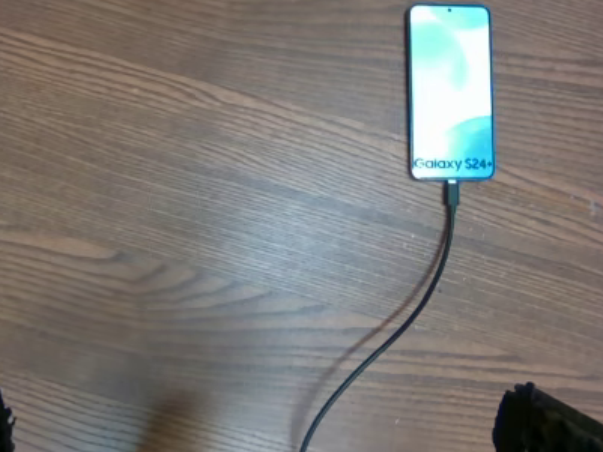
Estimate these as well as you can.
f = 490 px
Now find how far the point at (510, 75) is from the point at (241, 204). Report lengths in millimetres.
Approximately 272 millimeters.

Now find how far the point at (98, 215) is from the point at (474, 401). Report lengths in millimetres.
Approximately 364 millimeters.

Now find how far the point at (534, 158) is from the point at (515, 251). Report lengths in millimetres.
Approximately 87 millimeters.

